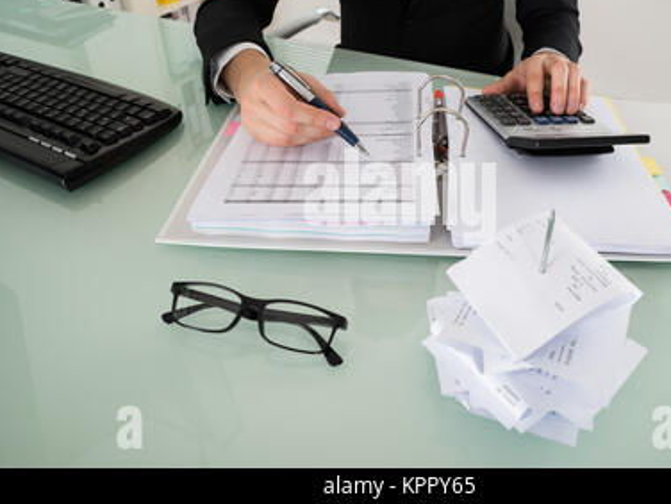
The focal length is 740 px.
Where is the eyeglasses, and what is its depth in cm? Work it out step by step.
Location: (266, 315)
Edges: (173, 299), (345, 327)
Apparent size = √((345 − 173)² + (327 − 299)²) = 174 px
True size ≈ 13.2 cm
Depth = focal length × true size / apparent size = 740 × 13.2 / 174 = 56.1 cm
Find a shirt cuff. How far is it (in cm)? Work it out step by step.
Location: (223, 63)
Edges: (215, 92), (245, 42)
Apparent size = √((245 − 215)² + (92 − 42)²) = 58 px
True size ≈ 6.3 cm
Depth = focal length × true size / apparent size = 740 × 6.3 / 58 = 80.4 cm
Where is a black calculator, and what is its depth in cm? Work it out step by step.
Location: (546, 127)
Edges: (468, 106), (648, 142)
Apparent size = √((648 − 468)² + (142 − 106)²) = 184 px
True size ≈ 17.2 cm
Depth = focal length × true size / apparent size = 740 × 17.2 / 184 = 69.2 cm
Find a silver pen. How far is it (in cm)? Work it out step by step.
Location: (314, 100)
Edges: (272, 61), (368, 154)
Apparent size = √((368 − 272)² + (154 − 61)²) = 134 px
True size ≈ 12.7 cm
Depth = focal length × true size / apparent size = 740 × 12.7 / 134 = 70.1 cm
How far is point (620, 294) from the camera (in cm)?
48.9
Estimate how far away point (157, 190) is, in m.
0.70
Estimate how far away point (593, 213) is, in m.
0.63
